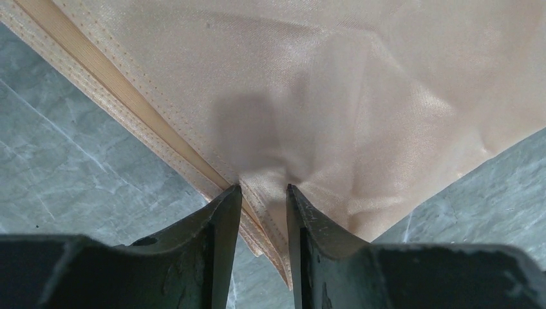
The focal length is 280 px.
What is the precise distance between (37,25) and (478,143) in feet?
0.731

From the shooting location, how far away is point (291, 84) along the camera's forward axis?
0.410 feet

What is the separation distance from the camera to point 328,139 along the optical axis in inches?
5.65

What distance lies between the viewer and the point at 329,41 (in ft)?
0.393

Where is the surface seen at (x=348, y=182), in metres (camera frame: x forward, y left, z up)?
(0.162, -0.044, -0.015)

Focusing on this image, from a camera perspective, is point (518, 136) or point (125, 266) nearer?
point (125, 266)

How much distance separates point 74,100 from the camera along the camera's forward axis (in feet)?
0.372

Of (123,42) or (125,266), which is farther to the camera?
(123,42)

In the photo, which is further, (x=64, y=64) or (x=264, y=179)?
(x=264, y=179)

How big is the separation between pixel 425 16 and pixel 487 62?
0.048 metres

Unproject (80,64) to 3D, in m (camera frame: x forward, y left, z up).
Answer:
(0.105, 0.074, 0.035)

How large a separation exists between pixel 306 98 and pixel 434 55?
0.067 metres

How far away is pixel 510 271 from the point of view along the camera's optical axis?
0.032m

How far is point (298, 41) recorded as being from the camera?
117 millimetres

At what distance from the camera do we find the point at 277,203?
157 mm

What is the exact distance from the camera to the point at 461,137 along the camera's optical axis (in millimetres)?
162

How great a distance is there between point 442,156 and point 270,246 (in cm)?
11.7
